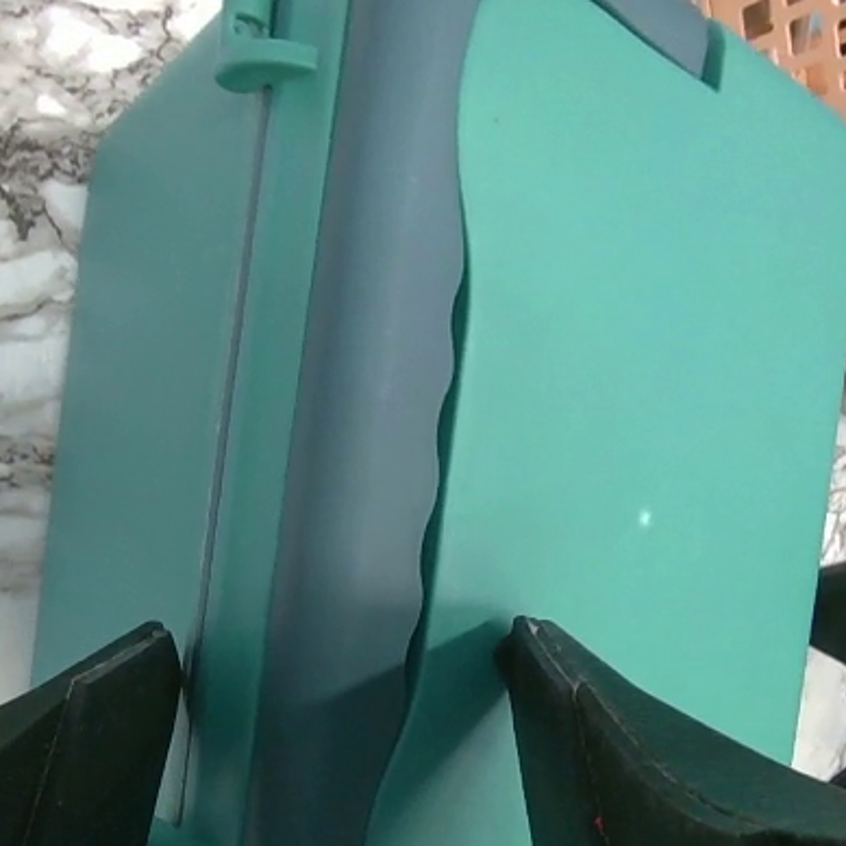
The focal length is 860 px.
Give me the side offset to the hinge at (255,59), measured from the fingertips. Use m.
0.011 m left
How much distance separates the camera from the hinge at (255,59) (m)?
0.128 m
